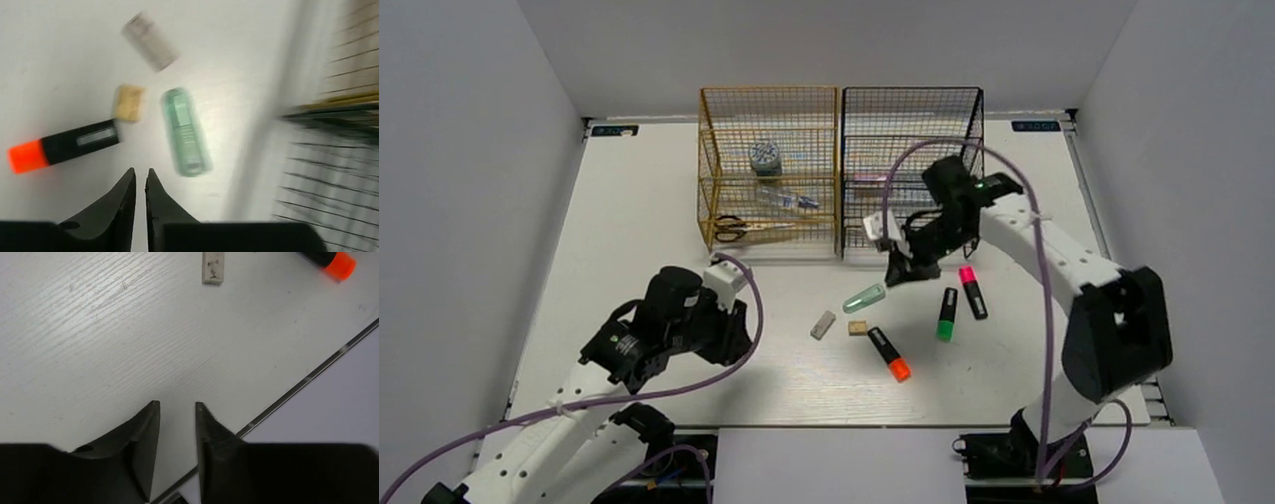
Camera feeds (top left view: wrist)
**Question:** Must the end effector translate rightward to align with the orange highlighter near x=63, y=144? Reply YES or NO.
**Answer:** NO

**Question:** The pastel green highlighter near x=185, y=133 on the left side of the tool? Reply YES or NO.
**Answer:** NO

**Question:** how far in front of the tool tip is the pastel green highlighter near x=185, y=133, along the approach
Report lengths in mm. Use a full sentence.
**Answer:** The remaining forward travel before the fingers are even with the pastel green highlighter near x=185, y=133 is 104 mm.

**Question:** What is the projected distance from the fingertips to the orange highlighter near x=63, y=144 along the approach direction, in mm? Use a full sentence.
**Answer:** In the pointing direction, the distance still to close between the jaws and the orange highlighter near x=63, y=144 is 83 mm.

